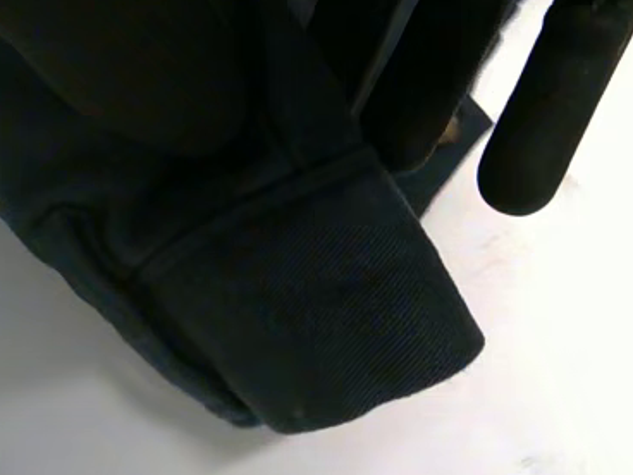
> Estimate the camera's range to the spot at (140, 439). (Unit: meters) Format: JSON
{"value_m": 0.145}
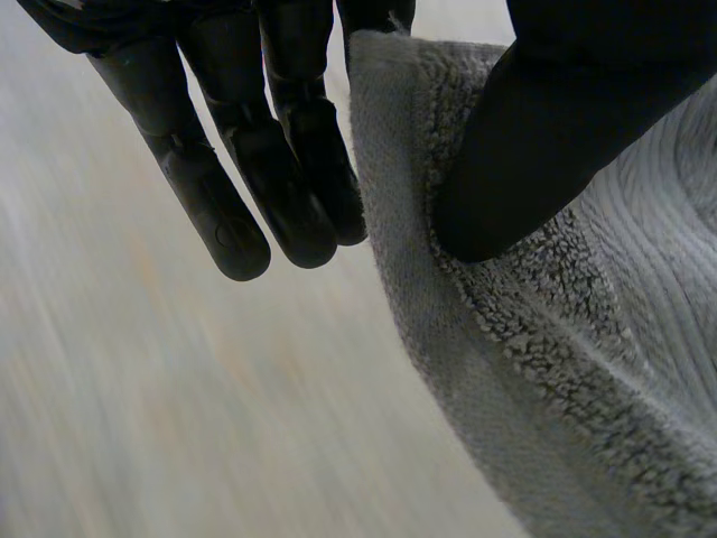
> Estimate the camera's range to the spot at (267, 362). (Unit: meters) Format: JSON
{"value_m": 0.498}
